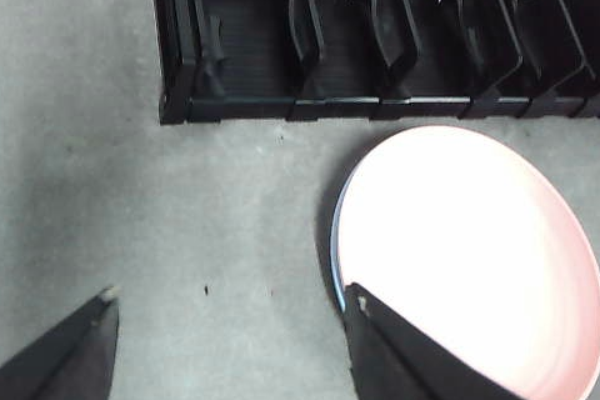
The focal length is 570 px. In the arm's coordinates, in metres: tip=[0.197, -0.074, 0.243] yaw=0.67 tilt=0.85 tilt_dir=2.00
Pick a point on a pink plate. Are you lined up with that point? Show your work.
Pink plate: at (450, 228)
Spot straight below the gripper: (133, 394)
Error right in the image ≈ 0.220 m
Error up in the image ≈ 0.114 m
Image right, in the arm's axes = (cos(yaw), sin(yaw)) = (cos(0.67), sin(0.67)) = (0.784, 0.621)
Image up, in the arm's axes = (-sin(yaw), cos(yaw)) = (-0.621, 0.784)
Move = error right * image right + error up * image up = 0.220 * (0.784, 0.621) + 0.114 * (-0.621, 0.784) = (0.102, 0.226) m
New position = tip + move = (0.197, -0.074) + (0.102, 0.226) = (0.299, 0.152) m
Length of the move = sqrt(0.102^2 + 0.226^2) = 0.248 m
Lined up (within 0.02 m)? 0.248 >= 0.02, so no
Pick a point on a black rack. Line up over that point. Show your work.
Black rack: at (283, 44)
Spot straight below the gripper: (133, 394)
Error right in the image ≈ 0.092 m
Error up in the image ≈ 0.243 m
Image right, in the arm's axes = (cos(yaw), sin(yaw)) = (cos(0.67), sin(0.67)) = (0.784, 0.621)
Image up, in the arm's axes = (-sin(yaw), cos(yaw)) = (-0.621, 0.784)
Move = error right * image right + error up * image up = 0.092 * (0.784, 0.621) + 0.243 * (-0.621, 0.784) = (-0.079, 0.248) m
New position = tip + move = (0.197, -0.074) + (-0.079, 0.248) = (0.118, 0.174) m
Length of the move = sqrt((-0.079)^2 + 0.248^2) = 0.260 m
Lined up to begin with (within 0.02 m)? 0.260 >= 0.02, so no
